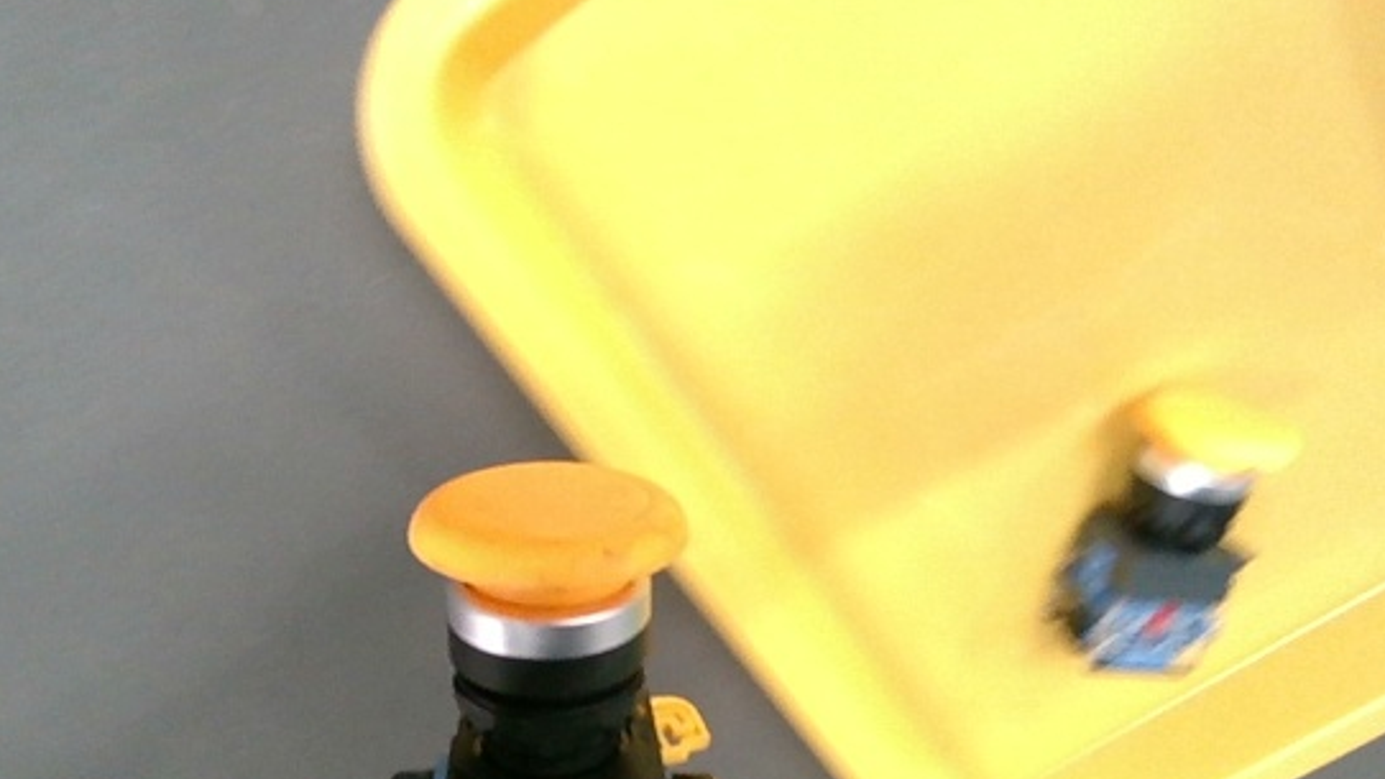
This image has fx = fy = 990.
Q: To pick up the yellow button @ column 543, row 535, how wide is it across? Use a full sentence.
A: The width across the yellow button @ column 543, row 535 works out to 1.5 inches.
